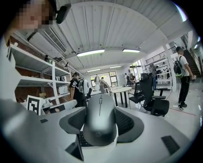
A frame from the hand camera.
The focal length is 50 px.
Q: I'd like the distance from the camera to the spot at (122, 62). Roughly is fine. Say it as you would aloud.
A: Four hundred eleven centimetres.
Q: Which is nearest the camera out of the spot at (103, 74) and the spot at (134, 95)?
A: The spot at (134, 95).
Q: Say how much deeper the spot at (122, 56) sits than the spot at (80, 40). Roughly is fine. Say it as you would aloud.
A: One hundred eighty-one centimetres.
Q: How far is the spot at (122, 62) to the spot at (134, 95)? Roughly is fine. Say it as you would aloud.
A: Three hundred ninety-five centimetres.
